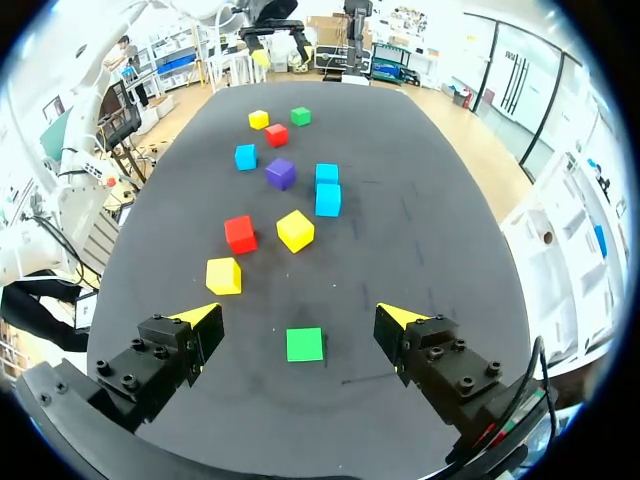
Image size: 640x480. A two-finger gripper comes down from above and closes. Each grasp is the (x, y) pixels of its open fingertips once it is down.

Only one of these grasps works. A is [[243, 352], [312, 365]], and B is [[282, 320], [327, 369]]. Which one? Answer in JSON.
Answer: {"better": "B", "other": "finger_hits_object"}

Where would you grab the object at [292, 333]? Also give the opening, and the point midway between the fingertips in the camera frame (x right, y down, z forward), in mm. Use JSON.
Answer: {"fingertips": [[278, 346], [331, 344]], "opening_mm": 51, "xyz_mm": [-1, 108, 182]}

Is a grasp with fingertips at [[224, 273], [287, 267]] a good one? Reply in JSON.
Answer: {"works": false, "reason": "finger_hits_object"}

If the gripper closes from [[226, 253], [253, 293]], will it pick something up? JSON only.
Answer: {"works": false, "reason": "slips"}

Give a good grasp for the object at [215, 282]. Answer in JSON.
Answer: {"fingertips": [[199, 276], [258, 274]]}

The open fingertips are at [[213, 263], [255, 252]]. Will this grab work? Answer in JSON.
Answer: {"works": false, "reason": "finger_hits_object"}

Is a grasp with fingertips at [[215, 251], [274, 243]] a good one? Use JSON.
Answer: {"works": true}

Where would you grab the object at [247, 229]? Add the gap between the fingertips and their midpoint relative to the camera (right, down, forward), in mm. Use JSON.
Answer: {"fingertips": [[223, 245], [264, 233]], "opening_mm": 52, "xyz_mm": [-76, 7, 246]}

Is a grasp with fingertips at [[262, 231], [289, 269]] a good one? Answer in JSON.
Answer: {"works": false, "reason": "slips"}

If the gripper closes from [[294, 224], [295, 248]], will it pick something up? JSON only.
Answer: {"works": false, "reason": "too_narrow"}

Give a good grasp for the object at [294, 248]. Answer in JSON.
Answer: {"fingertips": [[287, 210], [305, 266]]}

